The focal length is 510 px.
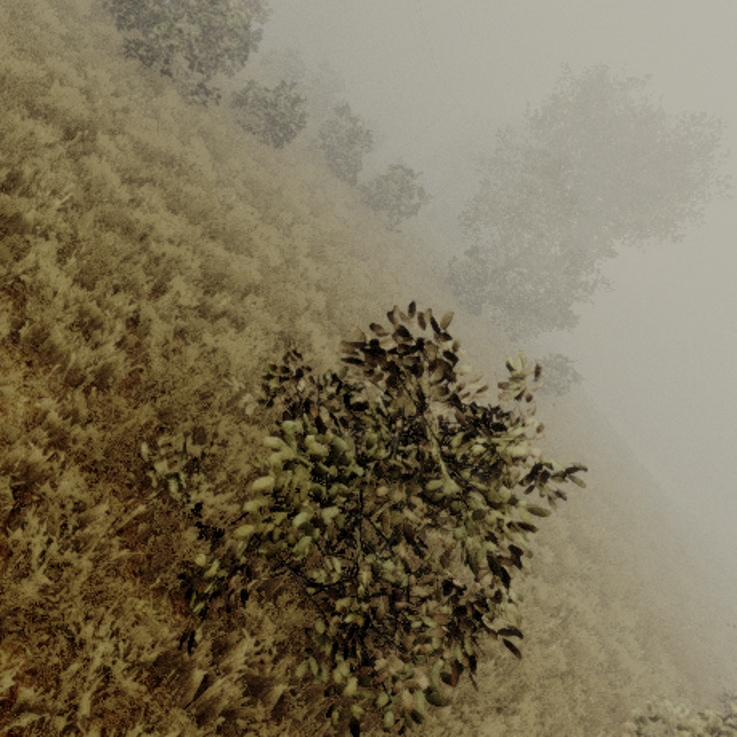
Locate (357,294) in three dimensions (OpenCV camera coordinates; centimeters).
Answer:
(-24, -180, 1206)

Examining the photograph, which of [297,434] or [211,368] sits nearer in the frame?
[297,434]

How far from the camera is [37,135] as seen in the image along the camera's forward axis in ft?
20.7

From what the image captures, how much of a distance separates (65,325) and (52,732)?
3.05 meters

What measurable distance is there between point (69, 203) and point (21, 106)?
72.5 inches

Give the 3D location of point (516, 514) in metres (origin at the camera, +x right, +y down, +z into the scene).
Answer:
(2.85, 2.75, 9.98)

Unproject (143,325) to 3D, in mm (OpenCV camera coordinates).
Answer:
(-2455, -507, 5753)

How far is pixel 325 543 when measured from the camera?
183 inches

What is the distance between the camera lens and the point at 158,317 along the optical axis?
580 cm

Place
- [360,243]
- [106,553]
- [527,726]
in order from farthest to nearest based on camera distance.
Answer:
[360,243] → [527,726] → [106,553]

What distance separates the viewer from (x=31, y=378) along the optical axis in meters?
4.50

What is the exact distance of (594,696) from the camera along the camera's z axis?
6.80 meters

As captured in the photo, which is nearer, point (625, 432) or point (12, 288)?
point (12, 288)

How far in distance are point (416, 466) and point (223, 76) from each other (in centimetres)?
1973

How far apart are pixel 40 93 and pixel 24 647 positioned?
750 cm

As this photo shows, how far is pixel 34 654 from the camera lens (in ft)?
10.7

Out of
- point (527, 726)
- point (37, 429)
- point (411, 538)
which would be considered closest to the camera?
point (411, 538)

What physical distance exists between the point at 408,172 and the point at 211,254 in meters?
17.2

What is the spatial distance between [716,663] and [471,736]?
40.4ft

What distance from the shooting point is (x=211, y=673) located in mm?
3737

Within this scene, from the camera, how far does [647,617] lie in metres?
11.7

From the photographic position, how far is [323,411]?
6.92 m

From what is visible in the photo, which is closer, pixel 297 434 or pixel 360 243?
pixel 297 434
